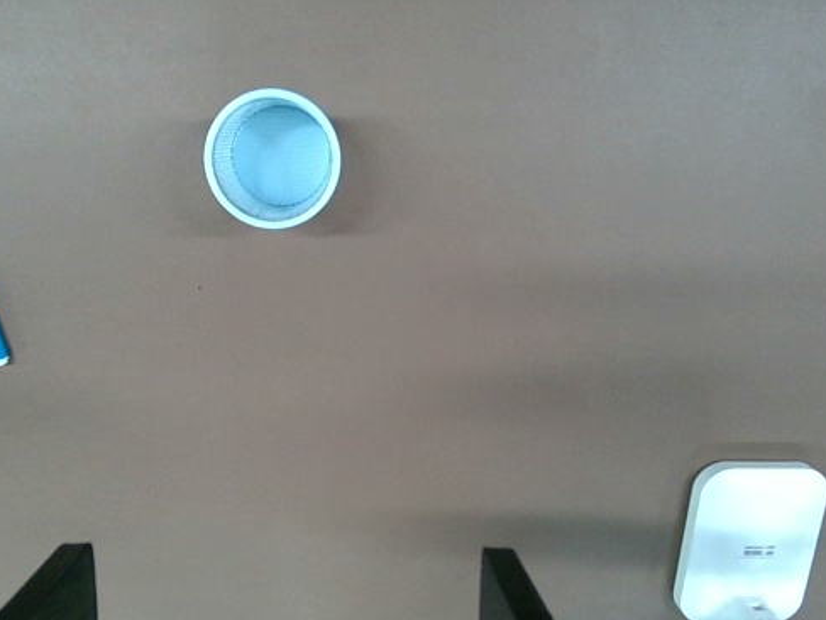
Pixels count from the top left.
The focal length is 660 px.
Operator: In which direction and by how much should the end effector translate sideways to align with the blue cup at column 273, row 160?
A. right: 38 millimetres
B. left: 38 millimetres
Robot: B
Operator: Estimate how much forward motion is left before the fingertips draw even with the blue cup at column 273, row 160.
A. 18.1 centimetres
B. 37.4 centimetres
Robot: B
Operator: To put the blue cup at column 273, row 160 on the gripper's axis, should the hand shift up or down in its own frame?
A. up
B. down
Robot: A
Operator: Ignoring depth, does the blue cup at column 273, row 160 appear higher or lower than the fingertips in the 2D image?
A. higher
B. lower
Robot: A
